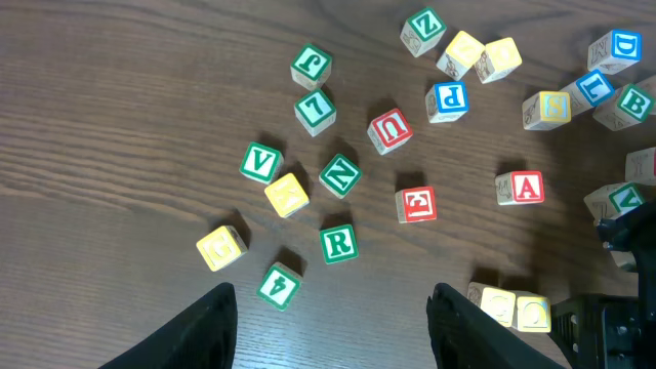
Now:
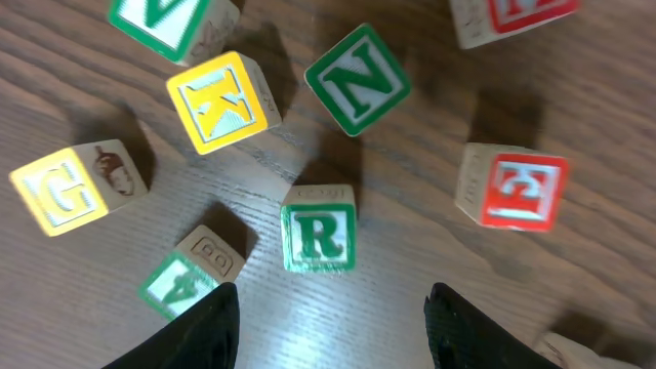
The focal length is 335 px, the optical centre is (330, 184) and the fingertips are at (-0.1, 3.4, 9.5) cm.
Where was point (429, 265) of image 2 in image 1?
[398, 258]
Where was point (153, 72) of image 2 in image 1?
[248, 191]
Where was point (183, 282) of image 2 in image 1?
[279, 282]
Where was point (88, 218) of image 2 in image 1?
[231, 258]
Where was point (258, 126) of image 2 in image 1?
[304, 200]
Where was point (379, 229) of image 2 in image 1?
[367, 244]
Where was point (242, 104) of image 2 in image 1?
[296, 192]
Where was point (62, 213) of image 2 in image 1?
[218, 258]
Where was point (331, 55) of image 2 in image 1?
[328, 167]
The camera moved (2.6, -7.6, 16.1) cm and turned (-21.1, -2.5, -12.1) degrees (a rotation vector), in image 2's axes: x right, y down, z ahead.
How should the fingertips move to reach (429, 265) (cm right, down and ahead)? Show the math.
Same point in image 1: (398, 258)
Lens distortion: small
Corrected for the turn = (398, 258) rotated by (21.1, 2.5, 12.1) degrees = (408, 148)
Parallax in y = 148 - 265 = -117 px
Pixels from centre = 148 - 184 = -36 px
Depth = (focal length · move down - pixels from centre · move ahead) / parallax = (335 · (-7.6) - (-36) · 16.1) / (-117) = (-2546 - (-579.6)) / (-117) = -1966.4 / (-117) = 16.8 cm
Right of the camera = (x - centre x) · depth / focal length = (429 - 330) · 16.8 / 335 = 5.0 cm
Down from the camera = (y - centre y) · depth / focal length = (265 - 184) · 16.8 / 335 = 4.1 cm
Offset = (right, down, depth) - fingertips = (5.0, 4.1, 16.8) - (-0.1, 3.4, 9.5) = (5.1, 0.7, 7.3) cm
Is that point where the fingertips would close? no
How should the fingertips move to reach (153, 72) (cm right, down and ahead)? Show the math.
Same point in image 1: (248, 191)
Lens distortion: small
Corrected for the turn = (248, 191) rotated by (21.1, 2.5, 12.1) degrees = (272, 47)
Parallax in x = 272 - 153 = 119 px
Pixels from centre = 272 - 330 = -58 px
Depth = (focal length · move right - pixels from centre · move ahead) / parallax = (335 · 2.6 - (-58) · 16.1) / 119 = (871 - (-933.8)) / 119 = 1804.8 / 119 = 15.2 cm
Right of the camera = (x - centre x) · depth / focal length = (153 - 330) · 15.2 / 335 = -8.0 cm
Down from the camera = (y - centre y) · depth / focal length = (72 - 184) · 15.2 / 335 = -5.1 cm
Offset = (right, down, depth) - fingertips = (-8.0, -5.1, 15.2) - (-0.1, 3.4, 9.5) = (-7.9, -8.5, 5.7) cm
Is that point where the fingertips would close? no
